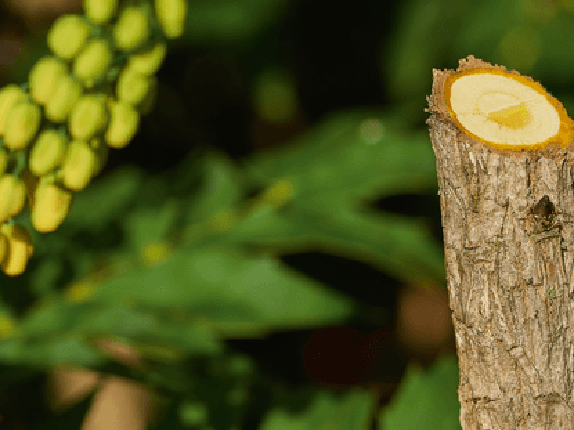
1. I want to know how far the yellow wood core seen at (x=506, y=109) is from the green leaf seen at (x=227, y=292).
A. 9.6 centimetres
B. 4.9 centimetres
A.
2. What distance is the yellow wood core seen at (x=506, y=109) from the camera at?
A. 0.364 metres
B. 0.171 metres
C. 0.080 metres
B.
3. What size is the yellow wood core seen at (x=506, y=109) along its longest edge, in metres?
0.020 metres
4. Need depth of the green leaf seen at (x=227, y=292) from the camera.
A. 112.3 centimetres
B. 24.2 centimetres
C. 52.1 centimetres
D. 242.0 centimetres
B.
